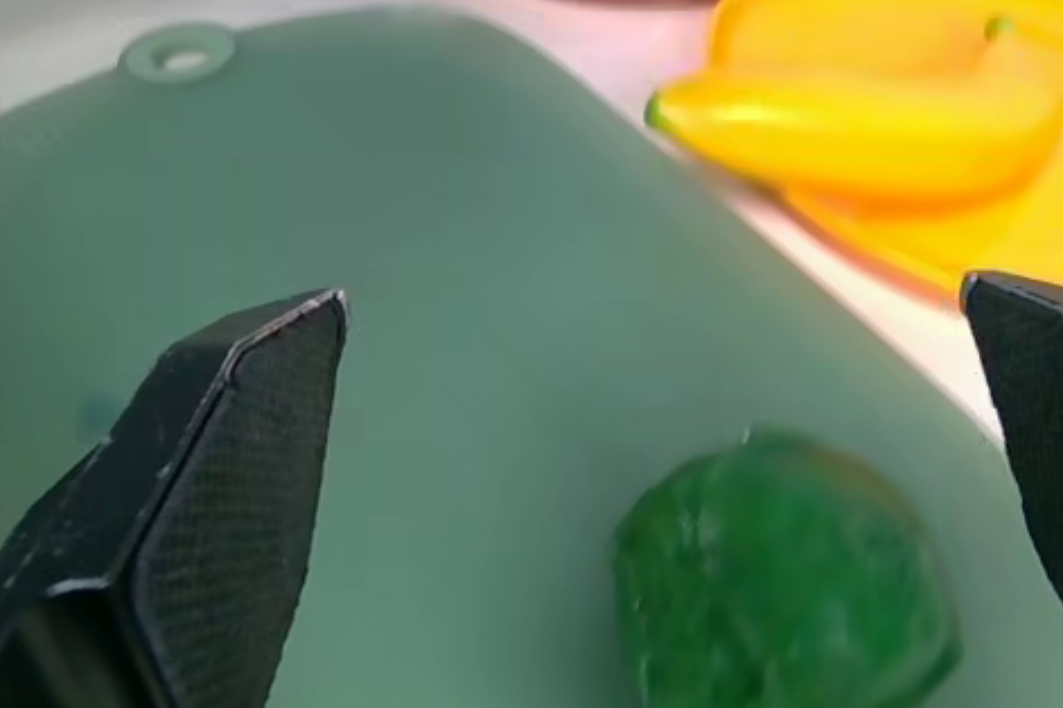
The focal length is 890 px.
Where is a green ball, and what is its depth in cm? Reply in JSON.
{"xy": [788, 618], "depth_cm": 12.9}
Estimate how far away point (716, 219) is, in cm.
26.3
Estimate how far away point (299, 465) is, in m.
0.083
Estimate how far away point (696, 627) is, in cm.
13.5
